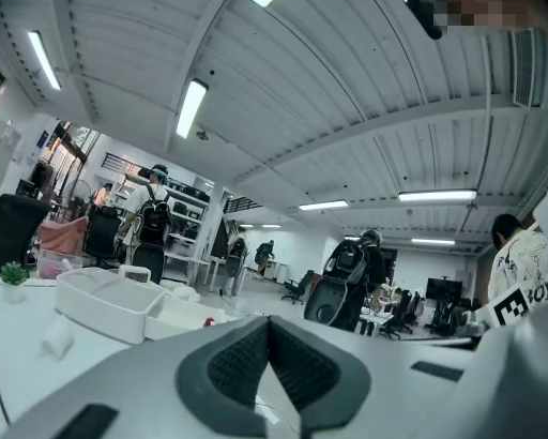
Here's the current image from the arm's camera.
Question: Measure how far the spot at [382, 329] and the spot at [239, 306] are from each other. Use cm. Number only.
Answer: 316

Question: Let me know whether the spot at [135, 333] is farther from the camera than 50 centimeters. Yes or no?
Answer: No

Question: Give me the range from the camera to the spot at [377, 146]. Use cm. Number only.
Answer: 200

